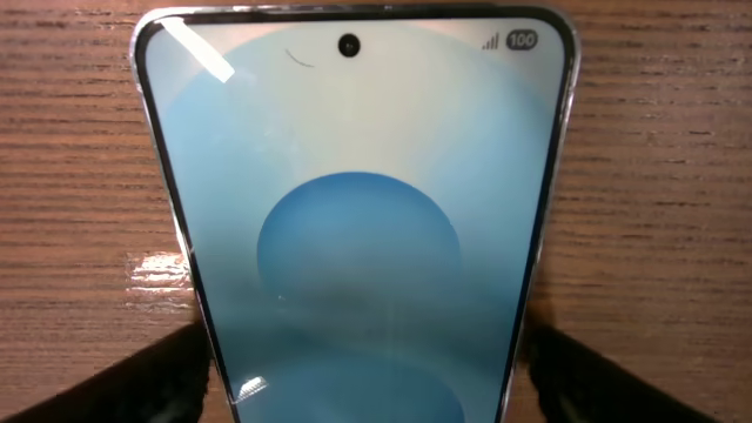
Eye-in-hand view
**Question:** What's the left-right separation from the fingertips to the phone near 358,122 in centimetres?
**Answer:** left 0.2 cm

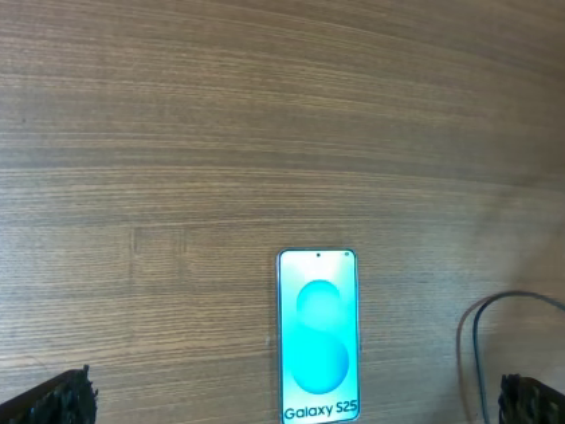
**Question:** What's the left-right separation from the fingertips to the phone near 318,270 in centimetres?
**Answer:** right 1.1 cm

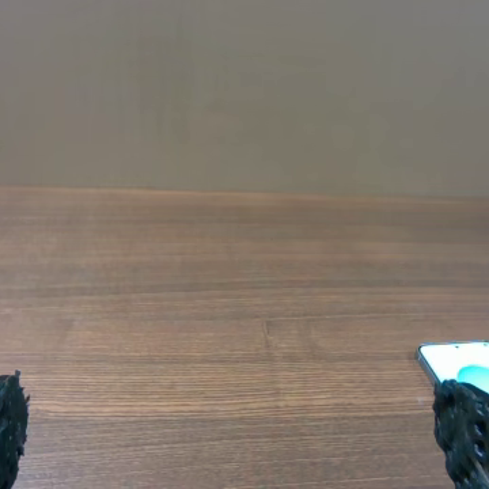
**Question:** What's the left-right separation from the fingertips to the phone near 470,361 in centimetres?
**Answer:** right 18.4 cm

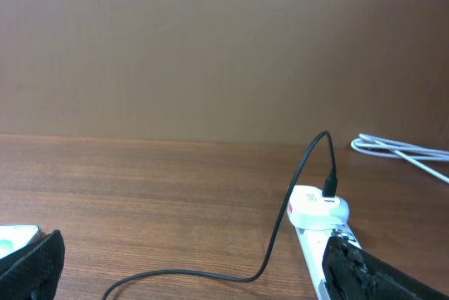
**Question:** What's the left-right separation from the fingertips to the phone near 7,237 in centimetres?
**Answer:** left 24.0 cm

